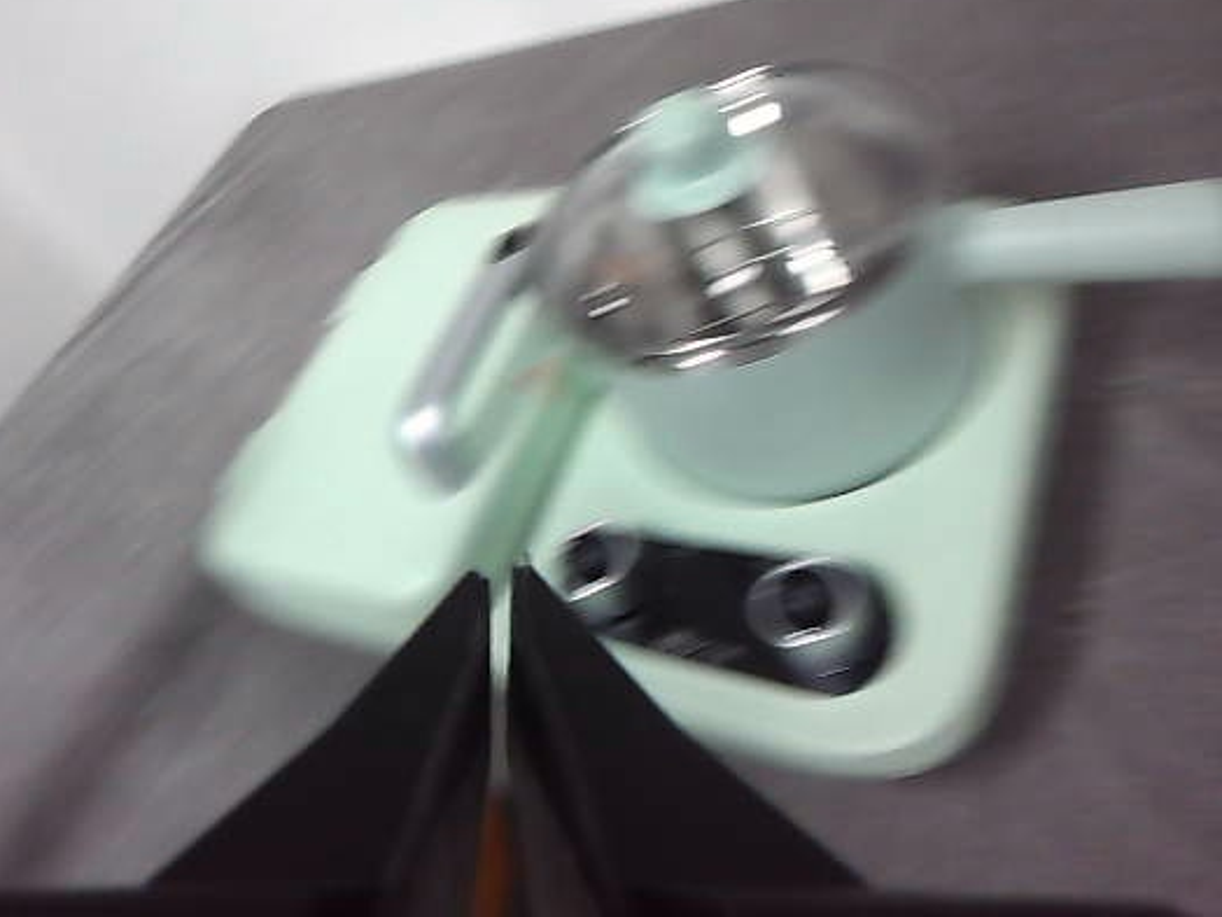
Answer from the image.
In real life, the lid is about 5.8 inches long.
Looking through the camera, the lid is about 14.5 inches away.
